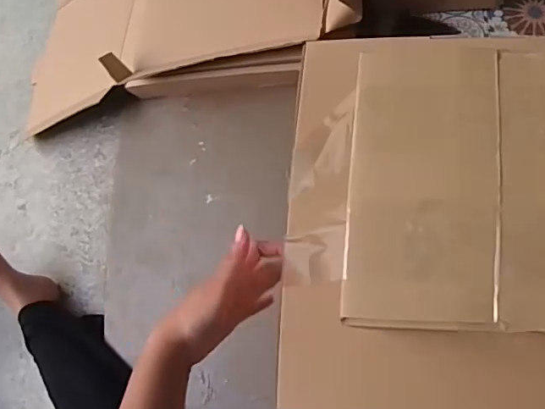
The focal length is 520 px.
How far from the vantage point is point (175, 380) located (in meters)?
0.392

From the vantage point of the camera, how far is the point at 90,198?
0.861 meters

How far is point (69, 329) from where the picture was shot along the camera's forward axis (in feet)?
2.364

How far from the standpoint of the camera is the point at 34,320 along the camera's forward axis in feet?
2.427

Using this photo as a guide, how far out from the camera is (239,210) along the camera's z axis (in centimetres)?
71.7

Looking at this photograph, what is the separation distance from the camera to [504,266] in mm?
256

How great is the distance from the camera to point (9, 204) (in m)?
0.945
